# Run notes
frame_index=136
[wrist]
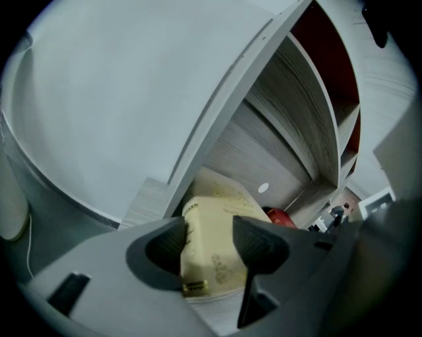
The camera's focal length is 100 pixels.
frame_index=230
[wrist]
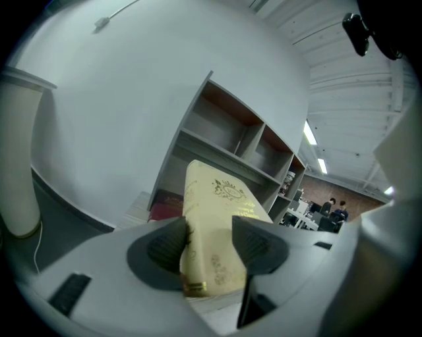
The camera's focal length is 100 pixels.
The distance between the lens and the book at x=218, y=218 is 10.9 centimeters.
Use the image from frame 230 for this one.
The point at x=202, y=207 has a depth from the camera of 11.0 centimeters.
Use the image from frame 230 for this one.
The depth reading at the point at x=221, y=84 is 43.5 centimeters.
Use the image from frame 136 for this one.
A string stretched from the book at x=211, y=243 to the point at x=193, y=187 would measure 7.1 centimeters.
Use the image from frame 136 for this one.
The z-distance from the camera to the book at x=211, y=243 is 8.1 centimeters.
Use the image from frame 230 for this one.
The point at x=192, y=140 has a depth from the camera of 42.6 centimeters.
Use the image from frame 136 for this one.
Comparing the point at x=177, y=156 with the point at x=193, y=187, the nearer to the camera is the point at x=193, y=187.
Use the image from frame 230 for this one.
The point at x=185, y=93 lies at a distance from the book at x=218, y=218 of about 52.1 centimeters.
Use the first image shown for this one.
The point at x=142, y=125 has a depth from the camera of 17.7 centimeters.
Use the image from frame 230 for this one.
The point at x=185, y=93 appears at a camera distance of 39.8 centimeters.
